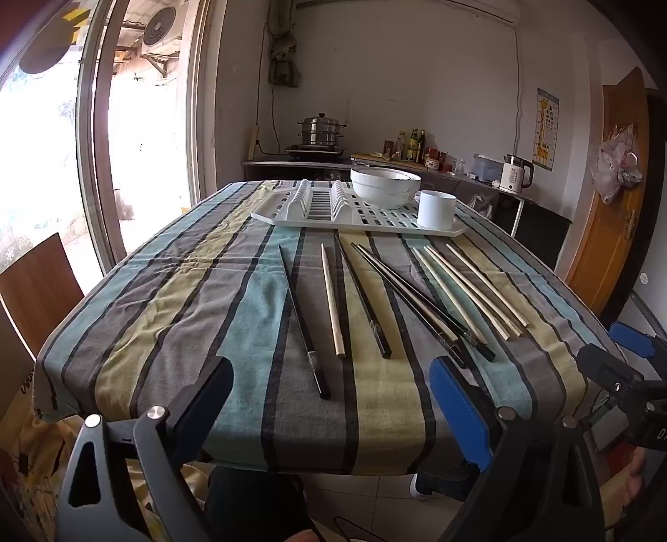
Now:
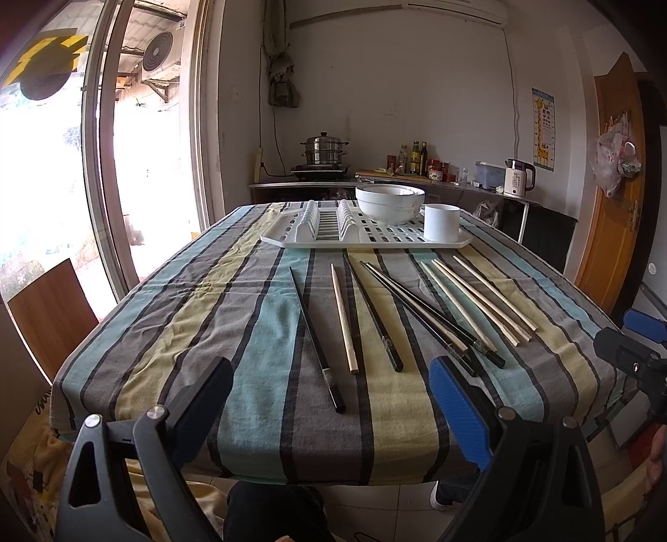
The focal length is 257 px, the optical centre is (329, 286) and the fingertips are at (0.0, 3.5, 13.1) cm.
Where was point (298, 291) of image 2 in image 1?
[286, 270]
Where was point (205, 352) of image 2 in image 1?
[187, 329]
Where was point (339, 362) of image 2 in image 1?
[325, 345]
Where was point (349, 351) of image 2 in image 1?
[336, 335]
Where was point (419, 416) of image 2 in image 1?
[405, 406]
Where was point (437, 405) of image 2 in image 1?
[428, 398]
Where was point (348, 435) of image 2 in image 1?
[332, 423]
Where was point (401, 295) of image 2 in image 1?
[392, 280]
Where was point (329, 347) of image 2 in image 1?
[316, 329]
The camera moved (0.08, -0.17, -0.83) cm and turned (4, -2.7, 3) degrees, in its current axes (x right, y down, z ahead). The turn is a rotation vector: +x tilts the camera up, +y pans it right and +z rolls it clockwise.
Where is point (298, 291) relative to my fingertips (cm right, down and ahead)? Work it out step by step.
Match in image 1: (286, 270)
Lens distortion: small
With the camera's turn undone = (286, 270) rotated by (-4, 2.7, -3) degrees = (298, 290)
Shift in y = 290 - 291 = -1 px, too small to triangulate
Depth by eye ≈ 29.8 cm
Right of the camera = (x - centre x) * depth / focal length = (298 - 329) * 29.8 / 257 = -3.6 cm
Down from the camera = (y - centre y) * depth / focal length = (291 - 286) * 29.8 / 257 = 0.6 cm
From the fingertips = (right, down, depth) - fingertips = (-3.6, 0.6, 29.8) - (0.0, 3.5, 13.1) = (-3.6, -2.9, 16.7) cm
Would the fingertips close on that exact spot? no
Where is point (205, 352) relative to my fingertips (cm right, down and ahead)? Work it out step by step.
Match in image 1: (187, 329)
Lens distortion: too large to triangulate
Depth by eye ≈ 20.4 cm
Right of the camera ≈ -11.0 cm
Down from the camera ≈ 5.8 cm
From the fingertips = (right, down, depth) - fingertips = (-11.0, 5.8, 20.4) - (0.0, 3.5, 13.1) = (-11.0, 2.3, 7.3) cm
Would the fingertips close on that exact spot? no
